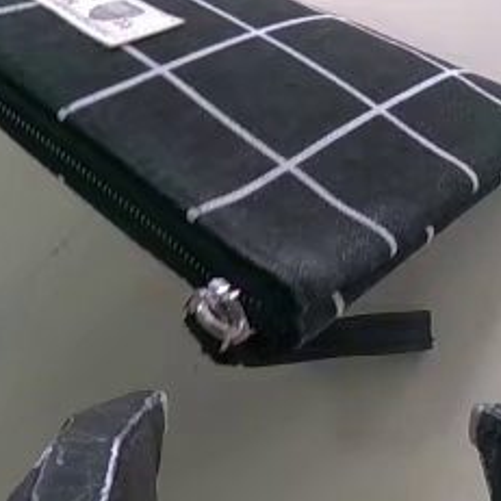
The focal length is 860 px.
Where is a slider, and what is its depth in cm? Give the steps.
Location: (217, 315)
Opposite edges: (199, 288), (243, 339)
Size in pixels = sqrt((243 - 199)^2 + (339 - 288)^2) = 67 px
True size ≈ 1.1 cm
Depth = focal length * true size / size in pixels = 860 * 1.1 / 67 = 14.1 cm
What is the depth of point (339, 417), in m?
0.183
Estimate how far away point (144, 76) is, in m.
0.185
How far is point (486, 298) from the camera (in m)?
0.198
